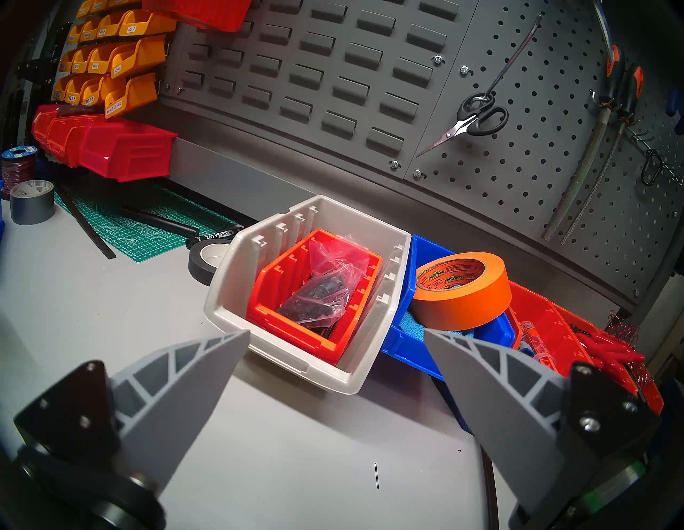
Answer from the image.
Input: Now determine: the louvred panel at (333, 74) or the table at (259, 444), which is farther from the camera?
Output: louvred panel
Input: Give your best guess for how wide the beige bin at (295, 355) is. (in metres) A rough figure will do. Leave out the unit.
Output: 0.15
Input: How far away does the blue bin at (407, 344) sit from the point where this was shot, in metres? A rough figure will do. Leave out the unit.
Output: 0.23
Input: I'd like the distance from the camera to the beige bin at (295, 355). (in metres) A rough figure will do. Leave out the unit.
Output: 0.21
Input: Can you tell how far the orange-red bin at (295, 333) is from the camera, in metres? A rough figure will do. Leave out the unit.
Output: 0.25
